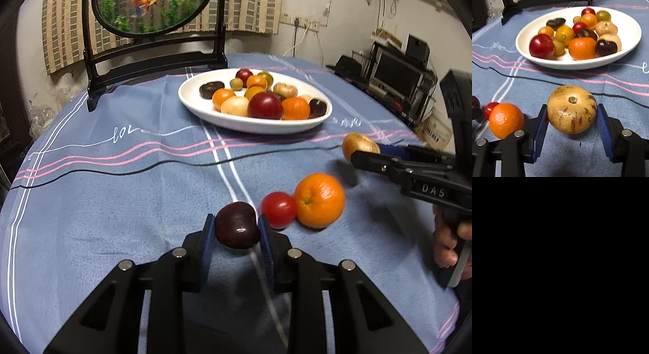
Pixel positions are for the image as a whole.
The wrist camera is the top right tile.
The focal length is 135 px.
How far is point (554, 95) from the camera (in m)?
0.119
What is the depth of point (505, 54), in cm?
28.0
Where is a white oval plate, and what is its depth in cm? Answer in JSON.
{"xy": [632, 30], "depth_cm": 24.4}
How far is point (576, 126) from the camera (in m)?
0.101
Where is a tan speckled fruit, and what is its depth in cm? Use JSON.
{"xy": [572, 109], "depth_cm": 10.5}
